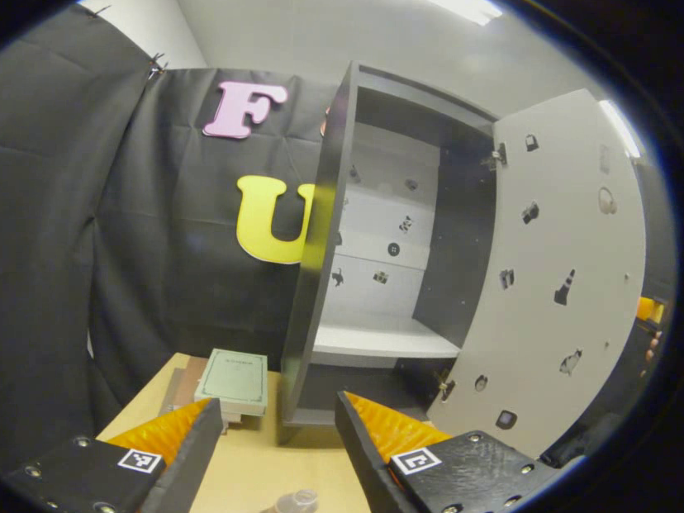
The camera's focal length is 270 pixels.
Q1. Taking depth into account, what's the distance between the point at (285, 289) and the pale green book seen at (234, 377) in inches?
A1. My estimate is 15.8 inches.

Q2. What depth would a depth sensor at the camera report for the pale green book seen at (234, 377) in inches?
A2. Its depth is about 23.5 inches.

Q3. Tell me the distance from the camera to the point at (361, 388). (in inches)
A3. 25.9 inches.

